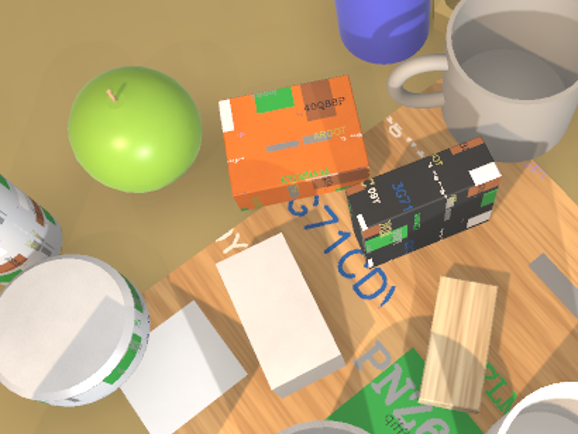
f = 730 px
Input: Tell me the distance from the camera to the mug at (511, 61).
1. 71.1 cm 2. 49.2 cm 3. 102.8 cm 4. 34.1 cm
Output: 2
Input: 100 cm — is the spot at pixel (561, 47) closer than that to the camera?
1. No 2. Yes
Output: 2
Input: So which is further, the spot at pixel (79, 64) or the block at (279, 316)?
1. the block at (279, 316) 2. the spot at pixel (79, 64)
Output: 2
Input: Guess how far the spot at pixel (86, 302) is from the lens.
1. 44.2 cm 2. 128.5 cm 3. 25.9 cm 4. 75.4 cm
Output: 1
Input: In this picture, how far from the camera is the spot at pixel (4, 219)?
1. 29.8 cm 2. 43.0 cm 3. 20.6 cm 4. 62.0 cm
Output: 2
